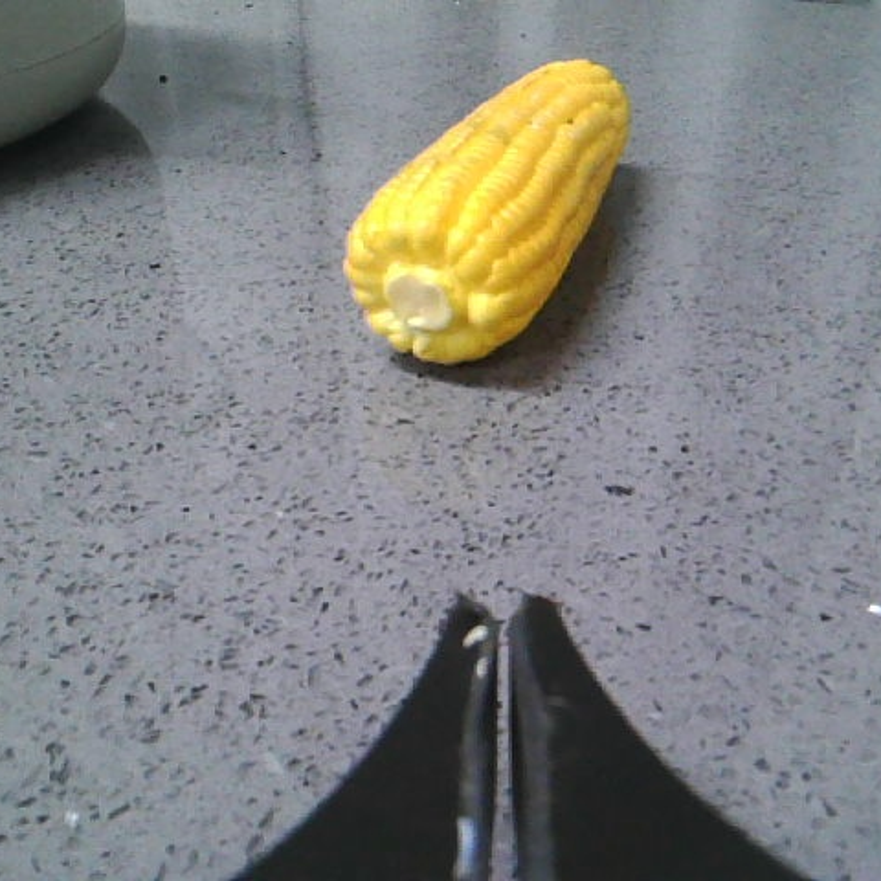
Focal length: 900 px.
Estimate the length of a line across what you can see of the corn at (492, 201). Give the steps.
Real size ≈ 5.1 cm
Edges: (441, 138), (559, 283)
Apparent size = √((559 − 441)² + (283 − 138)²) = 187 px
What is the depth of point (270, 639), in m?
0.165
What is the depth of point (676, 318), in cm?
26.0
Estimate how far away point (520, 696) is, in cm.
9.0
